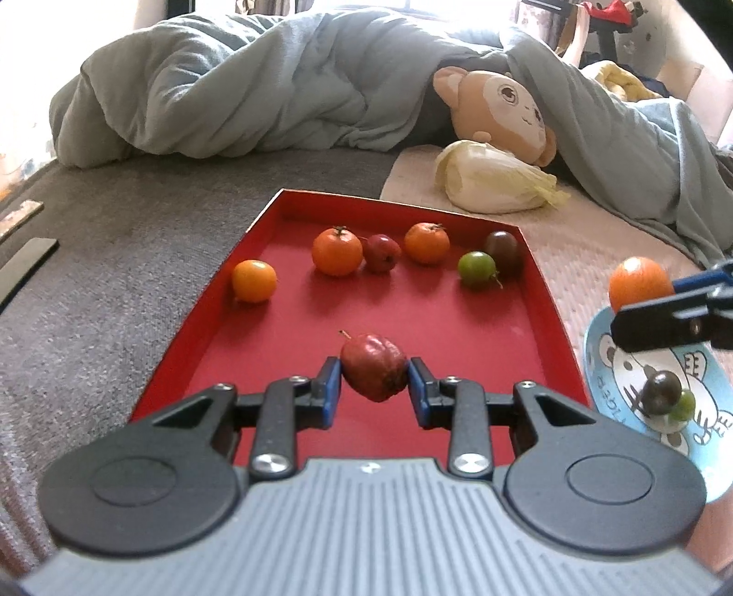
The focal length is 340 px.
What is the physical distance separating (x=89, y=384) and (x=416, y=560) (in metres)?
0.238

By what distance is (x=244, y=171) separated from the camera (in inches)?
16.73

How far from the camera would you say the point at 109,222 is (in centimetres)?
31.7

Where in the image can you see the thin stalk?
(345, 334)

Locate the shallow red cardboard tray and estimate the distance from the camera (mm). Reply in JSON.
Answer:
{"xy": [543, 293], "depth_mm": 243}

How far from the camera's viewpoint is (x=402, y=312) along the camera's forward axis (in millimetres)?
253

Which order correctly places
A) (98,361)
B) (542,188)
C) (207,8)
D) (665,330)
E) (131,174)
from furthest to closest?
1. (207,8)
2. (131,174)
3. (542,188)
4. (98,361)
5. (665,330)

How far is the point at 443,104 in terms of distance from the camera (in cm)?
47.5

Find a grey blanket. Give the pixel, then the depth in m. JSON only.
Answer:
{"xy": [113, 284], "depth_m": 0.243}

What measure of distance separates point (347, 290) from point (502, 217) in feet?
0.776

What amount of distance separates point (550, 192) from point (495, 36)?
44.4cm

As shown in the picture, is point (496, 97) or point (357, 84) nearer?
point (496, 97)

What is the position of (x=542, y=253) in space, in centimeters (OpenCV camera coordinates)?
(19.2, -4.7, 33.8)

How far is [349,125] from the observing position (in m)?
0.503

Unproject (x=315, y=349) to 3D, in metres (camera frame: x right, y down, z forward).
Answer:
(-0.033, 0.033, 0.220)

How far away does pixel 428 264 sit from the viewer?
29.8 centimetres

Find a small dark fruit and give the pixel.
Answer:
(661,393)

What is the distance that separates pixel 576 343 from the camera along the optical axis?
0.244 meters

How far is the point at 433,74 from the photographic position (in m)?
0.431

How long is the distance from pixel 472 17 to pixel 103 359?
2.531 metres

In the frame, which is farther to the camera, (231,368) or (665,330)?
(231,368)
